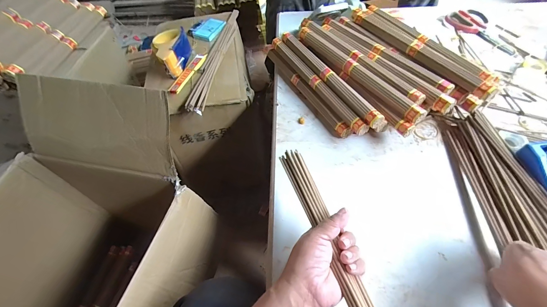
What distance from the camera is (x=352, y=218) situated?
0.40 m

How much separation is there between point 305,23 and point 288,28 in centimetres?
17.0

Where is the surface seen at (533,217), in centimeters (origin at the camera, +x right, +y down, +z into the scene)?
(36.2, 9.0, 36.4)

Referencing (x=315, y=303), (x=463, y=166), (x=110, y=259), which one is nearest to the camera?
(x=315, y=303)

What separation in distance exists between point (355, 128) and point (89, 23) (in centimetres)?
79.6

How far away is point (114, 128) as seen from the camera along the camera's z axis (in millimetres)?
464

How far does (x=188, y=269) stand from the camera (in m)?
0.45

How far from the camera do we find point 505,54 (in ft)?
1.97

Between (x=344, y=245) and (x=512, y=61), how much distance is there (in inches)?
24.56

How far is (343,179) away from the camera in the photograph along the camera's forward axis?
1.432 ft

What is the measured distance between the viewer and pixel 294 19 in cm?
77.4

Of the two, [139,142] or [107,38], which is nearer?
[139,142]

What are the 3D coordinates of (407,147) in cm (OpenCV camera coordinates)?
(24.1, -1.2, 47.0)

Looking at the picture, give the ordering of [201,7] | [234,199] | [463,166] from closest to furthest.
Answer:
[463,166]
[234,199]
[201,7]

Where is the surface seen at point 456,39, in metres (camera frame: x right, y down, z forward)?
(0.457, -0.285, 0.654)

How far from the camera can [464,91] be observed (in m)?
0.45

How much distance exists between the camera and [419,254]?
1.189 ft

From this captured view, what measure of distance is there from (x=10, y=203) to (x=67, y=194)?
11.8 centimetres

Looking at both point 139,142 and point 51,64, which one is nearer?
point 139,142

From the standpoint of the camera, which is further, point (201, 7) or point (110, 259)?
point (201, 7)

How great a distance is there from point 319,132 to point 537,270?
33.6cm

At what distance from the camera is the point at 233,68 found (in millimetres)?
684

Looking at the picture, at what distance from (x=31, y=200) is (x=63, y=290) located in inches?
10.34
